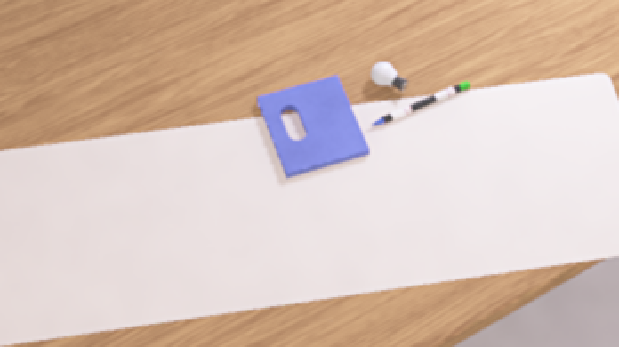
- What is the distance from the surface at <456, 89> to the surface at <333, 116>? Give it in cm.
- 13.6 cm.
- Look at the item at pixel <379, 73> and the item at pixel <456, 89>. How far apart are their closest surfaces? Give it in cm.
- 1.7 cm.
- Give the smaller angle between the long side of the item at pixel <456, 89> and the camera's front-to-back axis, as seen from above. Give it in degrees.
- 65°.
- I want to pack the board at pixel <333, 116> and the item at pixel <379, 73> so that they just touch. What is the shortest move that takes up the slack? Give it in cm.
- 3.3 cm.
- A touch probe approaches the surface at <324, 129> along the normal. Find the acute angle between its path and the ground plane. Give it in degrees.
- 90°.
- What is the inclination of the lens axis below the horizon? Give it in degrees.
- 58°.
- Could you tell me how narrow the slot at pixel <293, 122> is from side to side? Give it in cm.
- 1.9 cm.
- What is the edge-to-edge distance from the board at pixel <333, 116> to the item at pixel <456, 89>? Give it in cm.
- 0.9 cm.
